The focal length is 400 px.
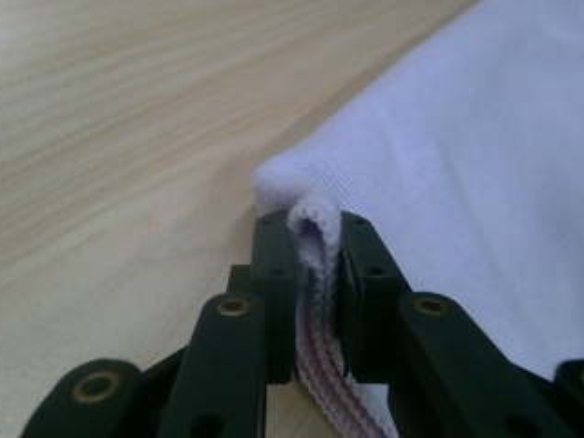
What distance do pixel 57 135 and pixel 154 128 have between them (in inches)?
1.15

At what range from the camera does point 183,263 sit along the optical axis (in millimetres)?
112

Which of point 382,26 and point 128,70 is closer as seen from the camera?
point 128,70

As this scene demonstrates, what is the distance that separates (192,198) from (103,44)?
0.069 m

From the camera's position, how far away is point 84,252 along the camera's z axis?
0.335ft

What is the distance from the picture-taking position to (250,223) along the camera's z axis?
0.122 m

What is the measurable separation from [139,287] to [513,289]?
148mm

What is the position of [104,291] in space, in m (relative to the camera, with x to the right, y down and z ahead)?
(-0.048, 0.019, 0.100)

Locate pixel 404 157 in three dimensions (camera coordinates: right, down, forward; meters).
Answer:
(0.047, -0.026, 0.168)

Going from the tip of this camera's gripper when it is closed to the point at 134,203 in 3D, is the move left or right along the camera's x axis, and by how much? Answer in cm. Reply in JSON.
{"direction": "left", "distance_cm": 5.0}

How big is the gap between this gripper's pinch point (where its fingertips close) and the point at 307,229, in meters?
0.018

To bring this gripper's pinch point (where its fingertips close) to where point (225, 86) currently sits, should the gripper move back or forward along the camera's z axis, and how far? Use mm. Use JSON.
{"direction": "forward", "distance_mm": 40}

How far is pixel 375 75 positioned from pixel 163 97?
109 millimetres

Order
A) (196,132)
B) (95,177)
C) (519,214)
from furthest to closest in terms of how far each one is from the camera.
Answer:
(519,214) → (196,132) → (95,177)

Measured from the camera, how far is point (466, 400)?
0.052 m

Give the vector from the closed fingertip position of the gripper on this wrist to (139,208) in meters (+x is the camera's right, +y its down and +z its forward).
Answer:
(-0.049, -0.011, 0.001)

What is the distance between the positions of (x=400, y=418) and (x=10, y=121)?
0.418ft

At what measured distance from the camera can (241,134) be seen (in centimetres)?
14.5

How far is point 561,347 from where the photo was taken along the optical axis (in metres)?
0.164

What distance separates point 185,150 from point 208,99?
27 millimetres

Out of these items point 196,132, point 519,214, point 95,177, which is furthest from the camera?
point 519,214

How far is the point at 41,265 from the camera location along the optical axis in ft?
0.317

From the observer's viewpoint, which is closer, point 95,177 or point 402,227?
point 95,177

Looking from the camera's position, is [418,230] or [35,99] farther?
[418,230]

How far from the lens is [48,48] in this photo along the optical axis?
0.424 ft

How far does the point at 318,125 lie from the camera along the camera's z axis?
0.163 m

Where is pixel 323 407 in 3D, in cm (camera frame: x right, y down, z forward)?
(0.7, 4.4, 9.3)
